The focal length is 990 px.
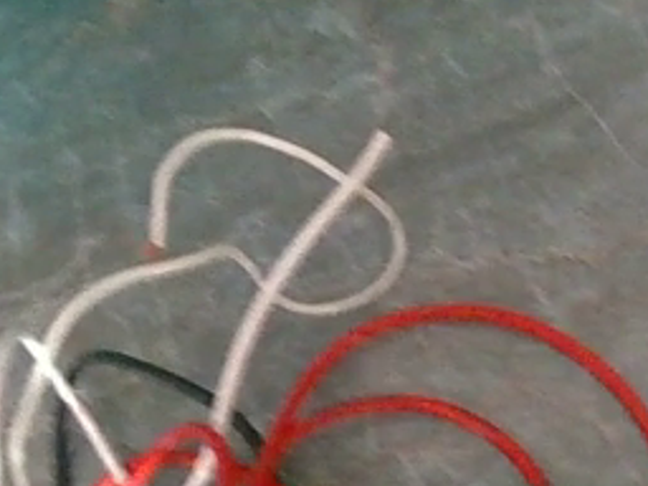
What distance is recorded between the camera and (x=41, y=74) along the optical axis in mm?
283

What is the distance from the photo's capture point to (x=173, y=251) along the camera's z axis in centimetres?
24.4

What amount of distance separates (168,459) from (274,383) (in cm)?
3.0

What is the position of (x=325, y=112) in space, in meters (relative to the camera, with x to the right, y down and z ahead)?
(0.000, -0.031, 0.239)

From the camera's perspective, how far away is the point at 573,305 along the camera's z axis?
19.9 cm

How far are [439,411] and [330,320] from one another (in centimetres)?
3.5

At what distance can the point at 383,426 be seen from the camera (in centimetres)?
20.7

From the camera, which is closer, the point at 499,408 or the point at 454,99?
the point at 499,408

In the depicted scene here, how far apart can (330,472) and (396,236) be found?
2.10 inches

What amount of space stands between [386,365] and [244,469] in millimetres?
38

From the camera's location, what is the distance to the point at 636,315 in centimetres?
19.3

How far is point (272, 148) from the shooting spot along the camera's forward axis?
242 mm

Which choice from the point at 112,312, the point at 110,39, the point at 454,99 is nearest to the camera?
the point at 454,99

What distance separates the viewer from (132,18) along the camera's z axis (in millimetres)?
275

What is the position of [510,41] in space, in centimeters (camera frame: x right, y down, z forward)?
(4.2, -4.5, 22.4)

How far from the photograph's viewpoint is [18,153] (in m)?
0.277

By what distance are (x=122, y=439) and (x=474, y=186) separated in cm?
10.1

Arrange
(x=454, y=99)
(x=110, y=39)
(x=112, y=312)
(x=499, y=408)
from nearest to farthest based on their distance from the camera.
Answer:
(x=499, y=408) < (x=454, y=99) < (x=112, y=312) < (x=110, y=39)

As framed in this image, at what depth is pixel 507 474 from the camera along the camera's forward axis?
193mm

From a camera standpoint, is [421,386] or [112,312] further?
[112,312]

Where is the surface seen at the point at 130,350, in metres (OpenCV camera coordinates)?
(-0.047, 0.026, 0.240)

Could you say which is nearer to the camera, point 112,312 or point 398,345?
point 398,345

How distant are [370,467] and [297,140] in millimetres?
81
